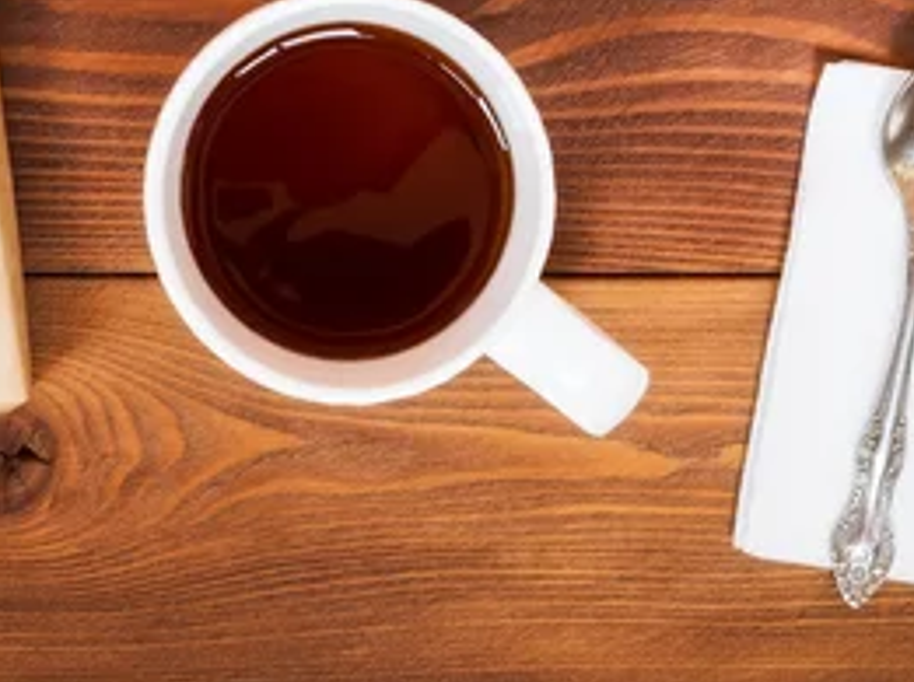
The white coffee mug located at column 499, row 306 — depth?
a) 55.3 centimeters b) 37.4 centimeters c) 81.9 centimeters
a) 55.3 centimeters
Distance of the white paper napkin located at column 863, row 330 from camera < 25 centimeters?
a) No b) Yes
a) No
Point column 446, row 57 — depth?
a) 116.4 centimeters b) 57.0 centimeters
b) 57.0 centimeters
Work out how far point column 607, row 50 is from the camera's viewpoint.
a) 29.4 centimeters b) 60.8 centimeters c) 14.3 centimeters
b) 60.8 centimeters
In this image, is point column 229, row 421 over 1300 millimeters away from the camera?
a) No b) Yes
a) No
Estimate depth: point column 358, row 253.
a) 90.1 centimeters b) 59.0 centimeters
b) 59.0 centimeters
